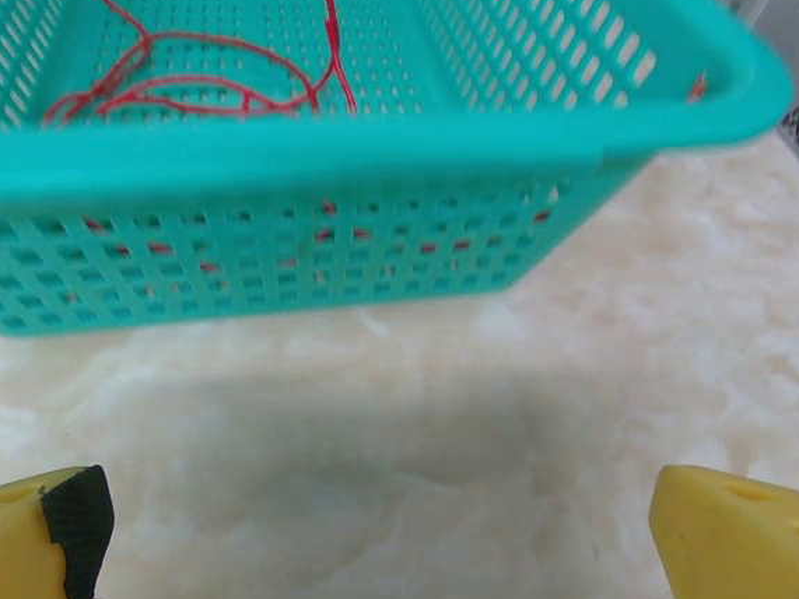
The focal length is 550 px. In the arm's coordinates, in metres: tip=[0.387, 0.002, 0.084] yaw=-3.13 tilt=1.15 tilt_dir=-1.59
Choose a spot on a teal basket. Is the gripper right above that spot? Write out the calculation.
Teal basket: at (353, 156)
Spot straight below the gripper: (364, 591)
Offset right in the picture: about -0.007 m
Offset up in the picture: about 0.052 m
Picture right, in the arm's axes = (cos(yaw), sin(yaw)) = (cos(-3.13), sin(-3.13)) = (-1.000, -0.012)
Picture up, in the arm's axes = (-sin(yaw), cos(yaw)) = (0.012, -1.000)
Move = offset right * picture right + offset up * picture up = -0.007 * (-1.000, -0.012) + 0.052 * (0.012, -1.000) = (0.008, -0.052) m
Target = tip + move = (0.387, 0.002) + (0.008, -0.052) = (0.395, -0.050) m
Distance to move = sqrt(0.008^2 + (-0.052)^2) = 0.053 m
Lined up (within 0.02 m)? 0.053 >= 0.02, so no
